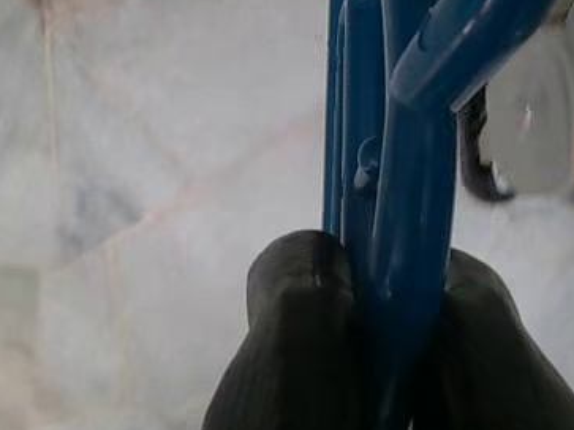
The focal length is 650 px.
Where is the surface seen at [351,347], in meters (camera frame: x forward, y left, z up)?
(0.069, -0.007, -0.014)

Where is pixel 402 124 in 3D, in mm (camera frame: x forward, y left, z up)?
(65, -12, 9)

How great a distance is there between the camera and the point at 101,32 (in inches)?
25.98

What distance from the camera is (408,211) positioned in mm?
67

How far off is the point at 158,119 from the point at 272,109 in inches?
4.84

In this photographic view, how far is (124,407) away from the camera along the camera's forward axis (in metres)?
0.792

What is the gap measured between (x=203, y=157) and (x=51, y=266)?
232 millimetres

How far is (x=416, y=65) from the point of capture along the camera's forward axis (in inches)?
2.40

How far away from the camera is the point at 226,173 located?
682mm

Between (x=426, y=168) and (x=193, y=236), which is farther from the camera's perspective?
(x=193, y=236)

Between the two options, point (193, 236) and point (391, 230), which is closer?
point (391, 230)

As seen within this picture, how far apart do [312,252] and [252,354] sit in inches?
0.70

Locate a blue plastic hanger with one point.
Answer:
(391, 90)

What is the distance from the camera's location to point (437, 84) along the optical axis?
0.060m

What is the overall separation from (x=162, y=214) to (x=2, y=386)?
0.331 m

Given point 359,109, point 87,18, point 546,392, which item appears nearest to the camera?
point 546,392

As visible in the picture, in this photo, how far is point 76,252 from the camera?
0.739m

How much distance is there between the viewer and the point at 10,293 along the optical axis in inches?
30.47
